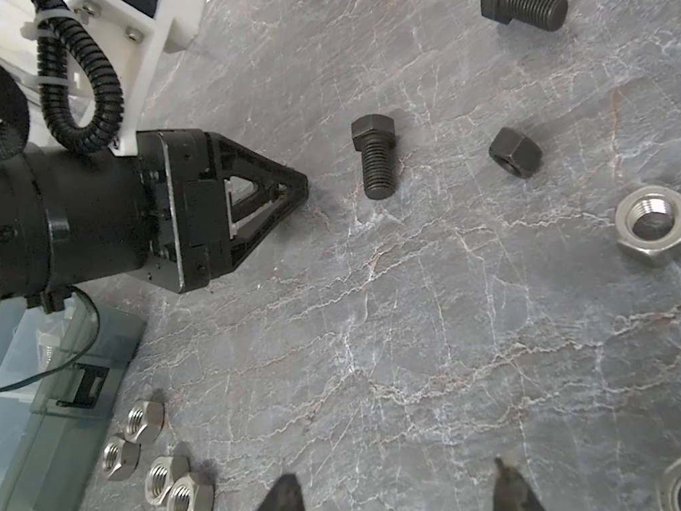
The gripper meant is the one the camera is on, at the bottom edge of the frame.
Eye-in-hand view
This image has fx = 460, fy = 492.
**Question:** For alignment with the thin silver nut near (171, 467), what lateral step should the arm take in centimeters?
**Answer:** left by 12.4 centimetres

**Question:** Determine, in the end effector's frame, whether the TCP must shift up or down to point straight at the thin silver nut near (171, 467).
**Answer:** down

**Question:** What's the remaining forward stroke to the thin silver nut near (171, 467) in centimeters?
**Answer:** 11.4 centimetres

